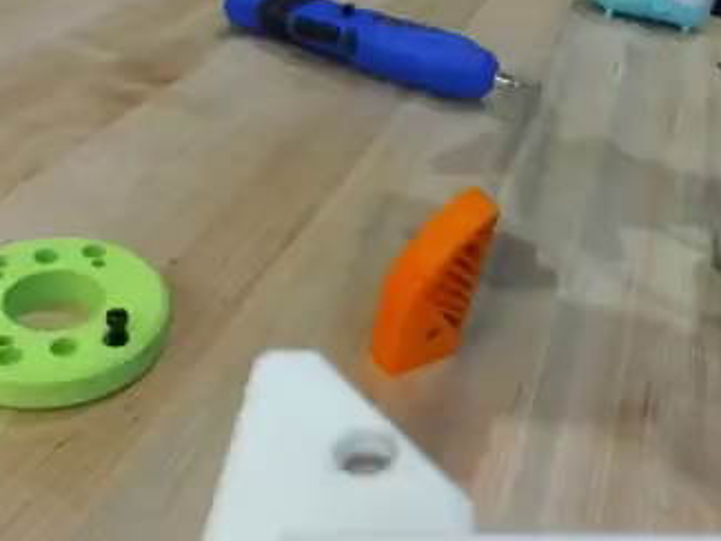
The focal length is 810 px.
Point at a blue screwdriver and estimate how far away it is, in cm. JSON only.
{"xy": [407, 52], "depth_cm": 57.3}
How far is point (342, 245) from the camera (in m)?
0.438
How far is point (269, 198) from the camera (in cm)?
45.5
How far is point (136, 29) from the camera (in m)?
0.573
